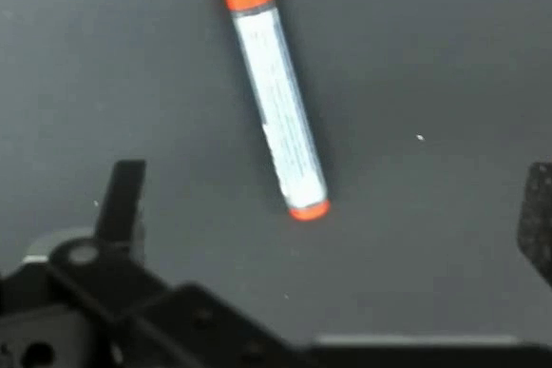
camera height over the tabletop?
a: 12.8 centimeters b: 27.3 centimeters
b
